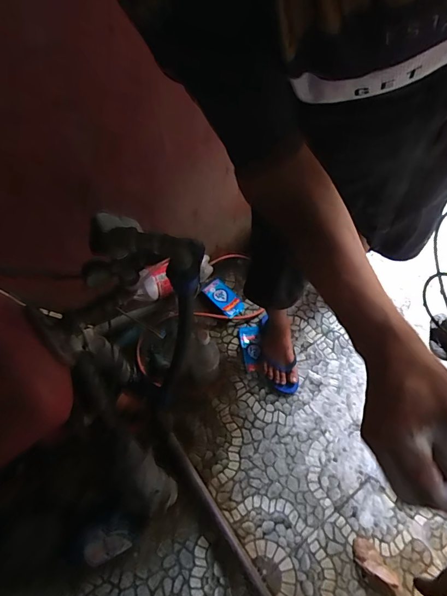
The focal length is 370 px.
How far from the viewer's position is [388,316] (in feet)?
1.034

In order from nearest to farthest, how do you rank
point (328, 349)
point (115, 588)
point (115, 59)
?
point (115, 59)
point (115, 588)
point (328, 349)

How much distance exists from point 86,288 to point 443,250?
1.306 meters

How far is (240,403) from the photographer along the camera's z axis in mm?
1133

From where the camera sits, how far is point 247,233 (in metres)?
1.235

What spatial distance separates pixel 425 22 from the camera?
233 millimetres

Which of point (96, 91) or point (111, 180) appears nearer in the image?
point (96, 91)

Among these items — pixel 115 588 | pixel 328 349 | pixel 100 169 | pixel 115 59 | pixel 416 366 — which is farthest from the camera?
pixel 328 349

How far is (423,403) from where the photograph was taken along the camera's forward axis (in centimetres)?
26.9

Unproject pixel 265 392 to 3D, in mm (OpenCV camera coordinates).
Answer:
(130, 295, 1136)

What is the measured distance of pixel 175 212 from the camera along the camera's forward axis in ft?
3.079

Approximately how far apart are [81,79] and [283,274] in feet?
1.557

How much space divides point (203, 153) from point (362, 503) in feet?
3.331

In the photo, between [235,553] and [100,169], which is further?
[235,553]

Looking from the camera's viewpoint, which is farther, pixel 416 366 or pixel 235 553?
pixel 235 553

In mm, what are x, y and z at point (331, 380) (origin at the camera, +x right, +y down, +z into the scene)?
(345, 263, 1169)

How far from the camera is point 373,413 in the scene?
0.299m

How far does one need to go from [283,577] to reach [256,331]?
2.196 ft

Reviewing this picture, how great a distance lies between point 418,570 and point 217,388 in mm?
695

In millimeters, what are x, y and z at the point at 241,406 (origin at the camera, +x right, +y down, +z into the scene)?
(57, 335, 1128)

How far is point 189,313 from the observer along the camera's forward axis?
0.750m

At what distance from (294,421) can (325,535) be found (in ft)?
0.967

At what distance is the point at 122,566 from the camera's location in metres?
0.932
